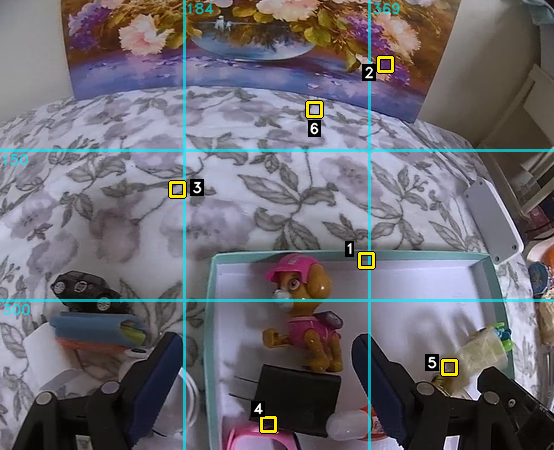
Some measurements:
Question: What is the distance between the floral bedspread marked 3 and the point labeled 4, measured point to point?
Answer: 208 mm

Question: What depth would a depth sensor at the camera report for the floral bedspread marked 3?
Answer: 228 mm

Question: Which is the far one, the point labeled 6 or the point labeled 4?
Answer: the point labeled 6

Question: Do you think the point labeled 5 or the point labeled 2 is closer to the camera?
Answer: the point labeled 5

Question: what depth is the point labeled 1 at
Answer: 199 mm

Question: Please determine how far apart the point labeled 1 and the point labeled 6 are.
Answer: 241 mm

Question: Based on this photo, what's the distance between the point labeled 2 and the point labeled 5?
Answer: 394 mm

